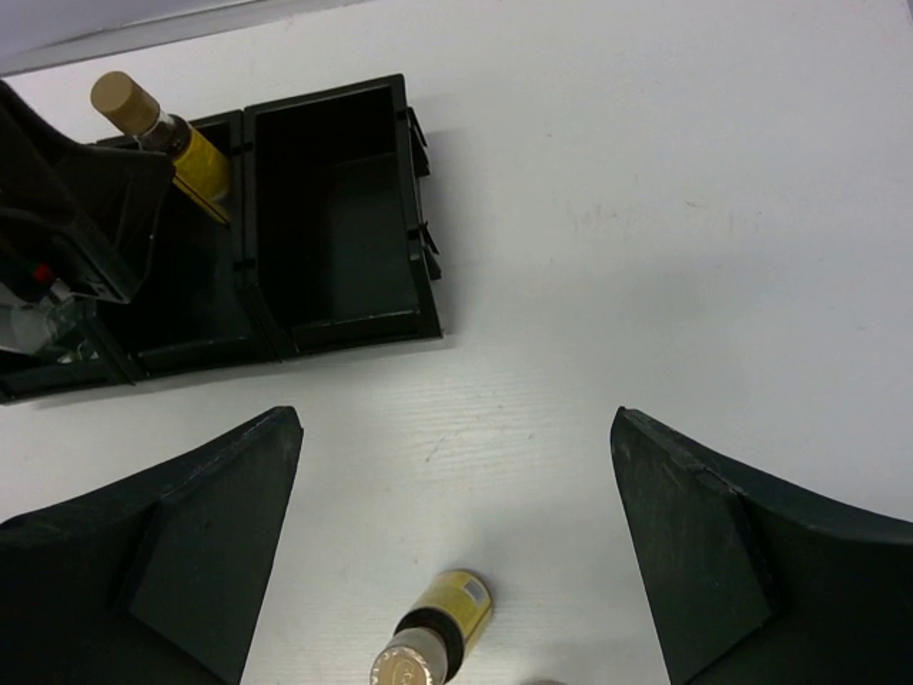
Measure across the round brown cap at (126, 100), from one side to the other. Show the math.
Actual span ≈ 2.6 cm
Opposite edges: (109, 119), (139, 87)
Span in pixels = √((139 − 109)² + (119 − 87)²) = 44 px
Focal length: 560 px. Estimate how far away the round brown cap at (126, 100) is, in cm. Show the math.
Distance from the camera = focal length × actual span / span in pixels = 560 × 2.6 / 44 = 33.1 cm
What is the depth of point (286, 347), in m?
0.403
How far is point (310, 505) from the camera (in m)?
0.408
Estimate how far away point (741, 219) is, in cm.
40.3
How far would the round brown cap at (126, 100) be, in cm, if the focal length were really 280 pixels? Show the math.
Distance from the camera = focal length × actual span / span in pixels = 280 × 2.6 / 44 = 16.5 cm
